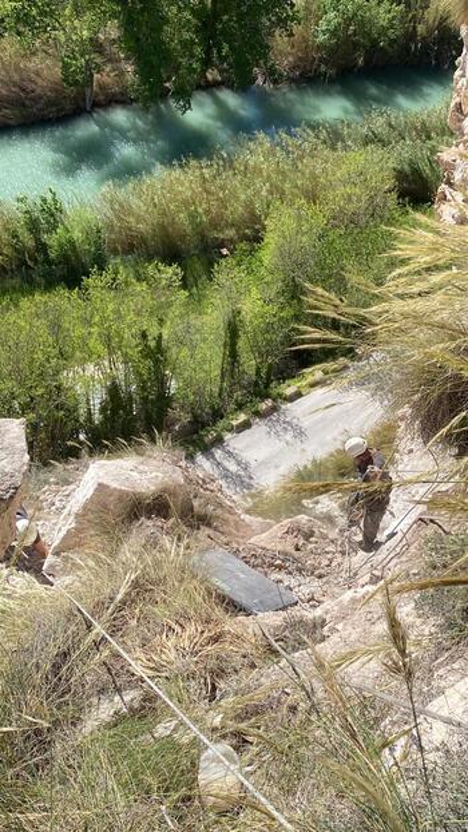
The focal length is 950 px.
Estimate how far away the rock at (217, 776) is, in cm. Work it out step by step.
Edges: (217, 743), (223, 810)
Physical span ≈ 21.0 cm
Apparent span = sqrt((223 - 217)^2 + (810 - 743)^2) = 67 px
Distance = focal length * physical span / apparent span = 950 * 21.0 / 67 = 297.8 cm
